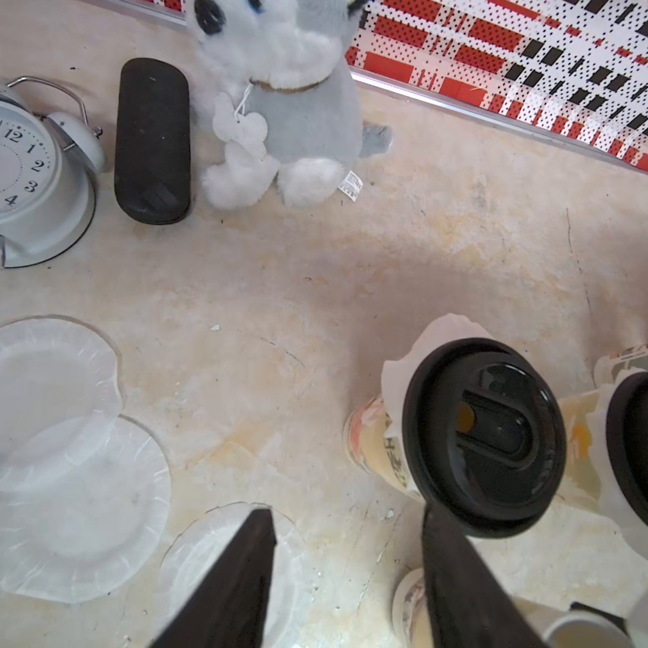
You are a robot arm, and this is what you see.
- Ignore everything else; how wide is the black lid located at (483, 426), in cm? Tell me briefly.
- Width-wise, the black lid located at (483, 426) comes in at 8 cm.
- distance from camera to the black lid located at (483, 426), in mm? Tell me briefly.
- The black lid located at (483, 426) is at a depth of 172 mm.
